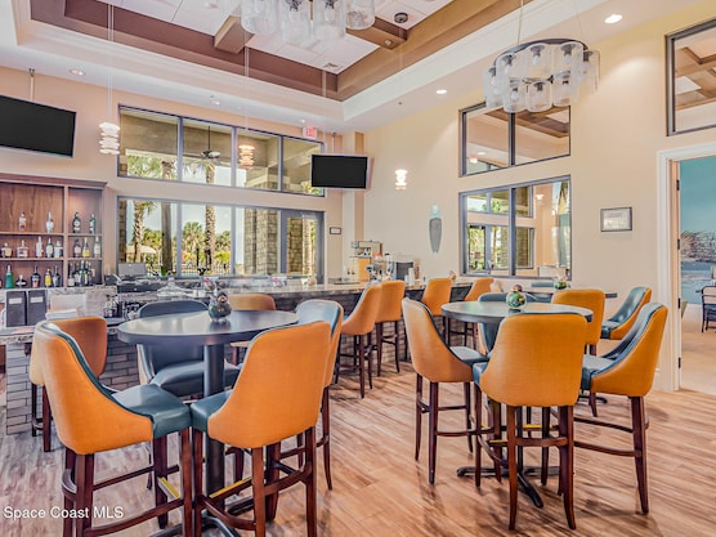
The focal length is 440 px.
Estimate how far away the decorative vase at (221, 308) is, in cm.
243.8
